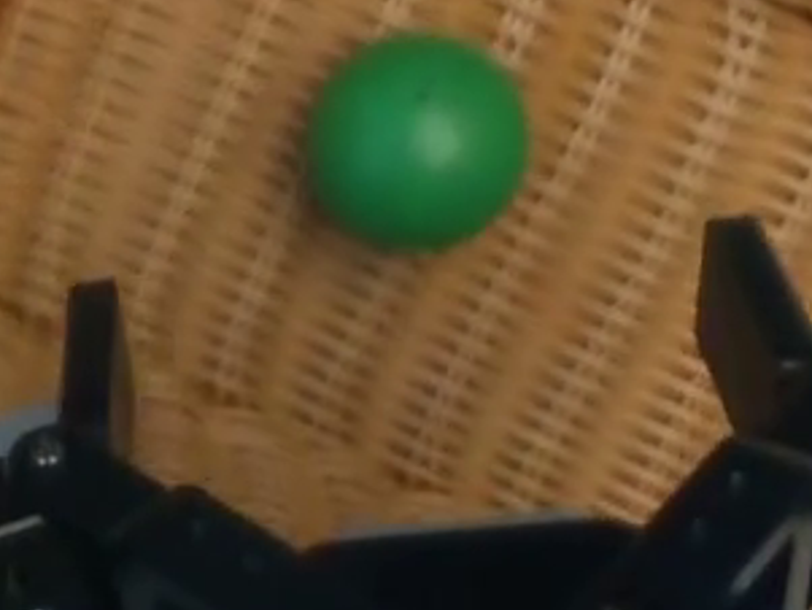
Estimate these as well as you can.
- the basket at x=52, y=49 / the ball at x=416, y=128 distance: 3 inches.
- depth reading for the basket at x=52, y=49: 14 inches.
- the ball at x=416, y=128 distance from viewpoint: 12 inches.
